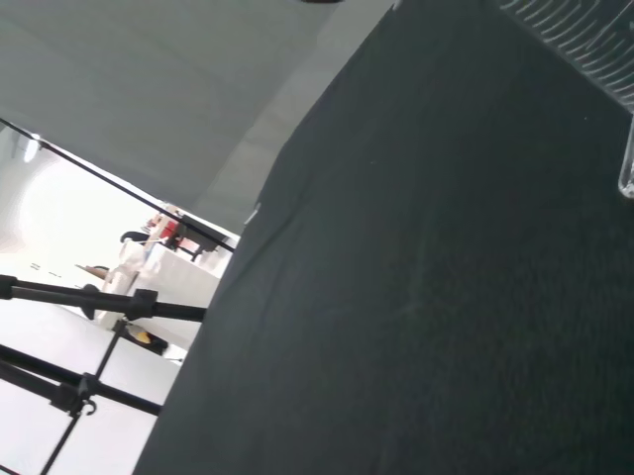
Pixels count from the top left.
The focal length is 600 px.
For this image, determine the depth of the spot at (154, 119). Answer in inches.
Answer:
78.8 in
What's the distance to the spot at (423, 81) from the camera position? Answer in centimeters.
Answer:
45.5 cm
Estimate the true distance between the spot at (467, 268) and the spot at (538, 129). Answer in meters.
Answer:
0.069 m
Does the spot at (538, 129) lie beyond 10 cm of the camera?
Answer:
yes
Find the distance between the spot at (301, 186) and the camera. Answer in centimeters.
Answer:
65.9 cm
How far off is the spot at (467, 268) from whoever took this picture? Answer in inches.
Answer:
9.8 in
